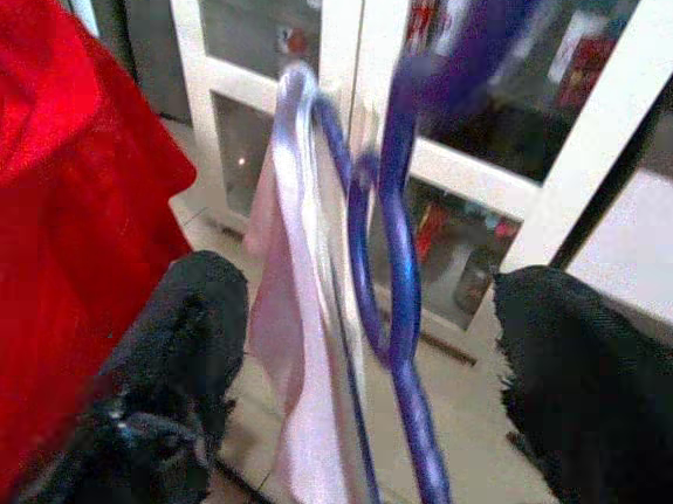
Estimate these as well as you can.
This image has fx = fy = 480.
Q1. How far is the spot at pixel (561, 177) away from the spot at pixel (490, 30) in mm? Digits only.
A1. 606

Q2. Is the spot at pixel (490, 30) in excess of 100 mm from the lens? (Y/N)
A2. N

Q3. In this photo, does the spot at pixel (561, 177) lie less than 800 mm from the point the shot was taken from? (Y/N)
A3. Y

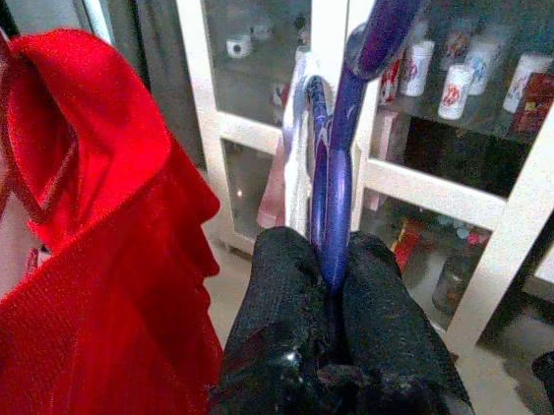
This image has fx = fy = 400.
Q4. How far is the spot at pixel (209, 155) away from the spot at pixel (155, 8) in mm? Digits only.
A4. 391

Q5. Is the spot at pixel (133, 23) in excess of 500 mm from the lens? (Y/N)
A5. Y

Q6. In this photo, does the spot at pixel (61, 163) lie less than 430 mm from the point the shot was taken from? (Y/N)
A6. Y

